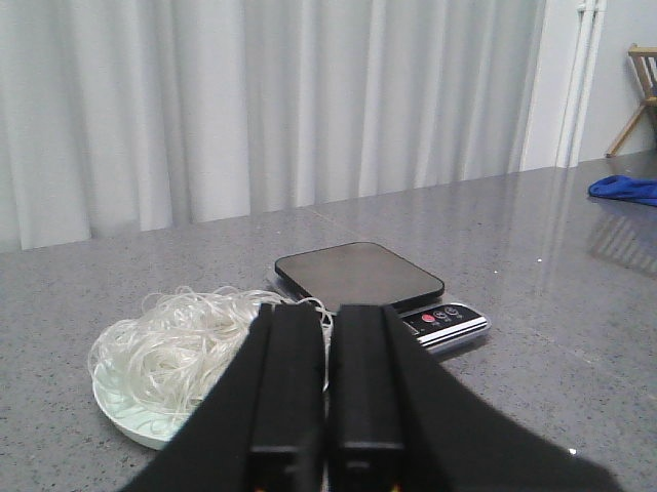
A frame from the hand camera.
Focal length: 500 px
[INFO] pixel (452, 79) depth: 97.0 cm.
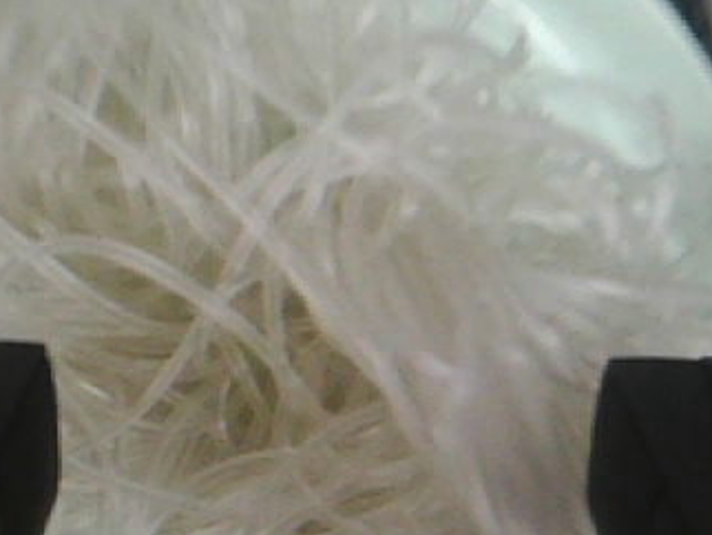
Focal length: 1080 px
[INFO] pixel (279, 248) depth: 13.9 cm.
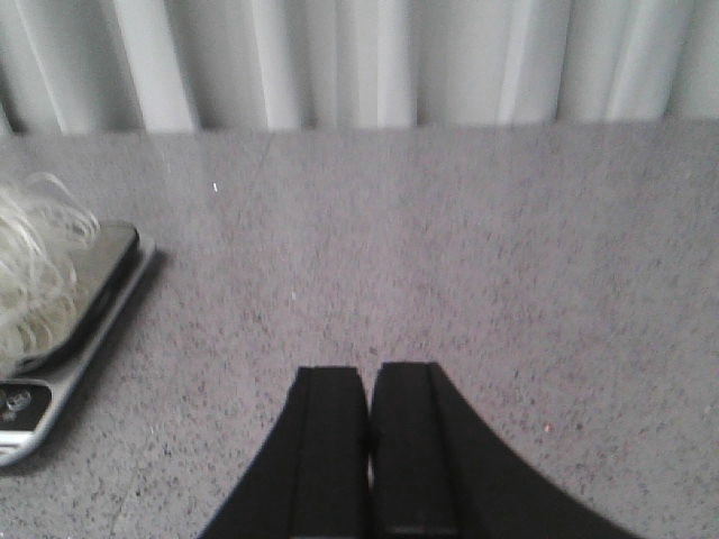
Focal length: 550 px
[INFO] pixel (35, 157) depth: 60.0 cm.
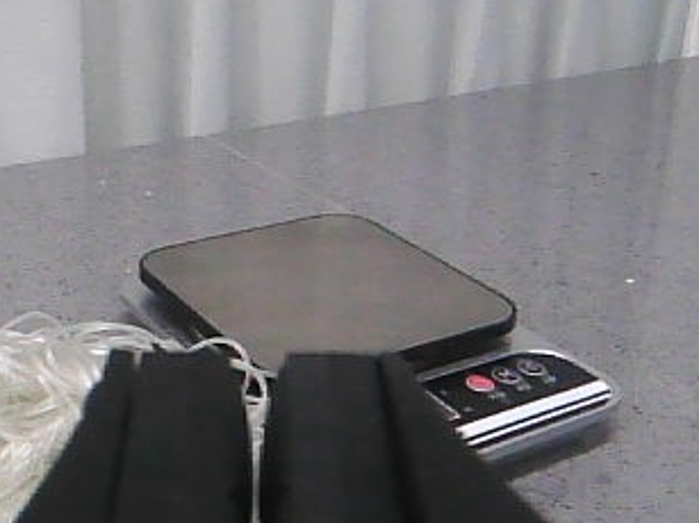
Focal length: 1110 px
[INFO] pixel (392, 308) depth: 50.8 cm.
